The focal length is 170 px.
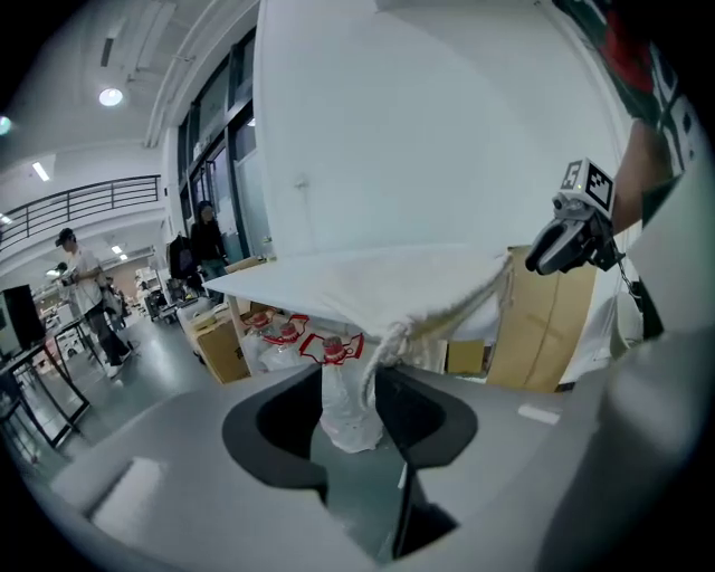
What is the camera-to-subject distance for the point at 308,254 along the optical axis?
1.124 m

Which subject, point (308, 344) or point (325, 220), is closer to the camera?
point (308, 344)

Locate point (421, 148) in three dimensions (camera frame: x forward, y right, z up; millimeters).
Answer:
(655, 329, 632)

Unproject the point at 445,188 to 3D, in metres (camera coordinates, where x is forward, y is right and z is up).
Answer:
(0.677, 0.431, 0.429)

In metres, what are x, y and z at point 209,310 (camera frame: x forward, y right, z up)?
(1.204, -1.260, -0.270)

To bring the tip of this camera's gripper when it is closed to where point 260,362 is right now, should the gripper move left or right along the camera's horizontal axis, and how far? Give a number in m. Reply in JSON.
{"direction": "left", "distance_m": 0.507}

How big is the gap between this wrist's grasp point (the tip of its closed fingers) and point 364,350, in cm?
48.2

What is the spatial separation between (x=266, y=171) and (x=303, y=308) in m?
1.323

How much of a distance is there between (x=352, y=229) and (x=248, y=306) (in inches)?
33.05

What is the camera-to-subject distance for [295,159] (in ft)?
3.106

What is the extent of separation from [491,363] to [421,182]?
1.065 m

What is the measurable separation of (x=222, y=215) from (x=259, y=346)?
7.737ft

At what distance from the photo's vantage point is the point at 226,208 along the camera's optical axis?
1986 millimetres

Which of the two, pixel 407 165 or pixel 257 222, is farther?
pixel 257 222

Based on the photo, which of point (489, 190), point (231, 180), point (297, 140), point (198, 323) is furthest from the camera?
point (231, 180)

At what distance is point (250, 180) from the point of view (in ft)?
5.433

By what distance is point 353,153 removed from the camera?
0.797 meters

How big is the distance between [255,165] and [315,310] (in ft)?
7.236

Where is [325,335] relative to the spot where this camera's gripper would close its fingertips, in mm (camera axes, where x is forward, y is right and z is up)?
(535, -117, -171)

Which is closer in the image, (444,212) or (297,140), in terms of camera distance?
(444,212)

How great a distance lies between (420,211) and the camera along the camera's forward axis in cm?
75.9

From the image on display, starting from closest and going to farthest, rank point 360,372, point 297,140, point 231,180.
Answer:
point 360,372, point 297,140, point 231,180

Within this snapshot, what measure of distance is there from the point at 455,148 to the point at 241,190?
2.277 m

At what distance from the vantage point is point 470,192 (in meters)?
0.633

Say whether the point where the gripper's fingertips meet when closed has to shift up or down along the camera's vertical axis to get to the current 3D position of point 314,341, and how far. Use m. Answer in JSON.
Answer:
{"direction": "down", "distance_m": 0.174}

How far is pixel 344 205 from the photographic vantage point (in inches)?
35.95

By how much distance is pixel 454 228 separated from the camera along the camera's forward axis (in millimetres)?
715
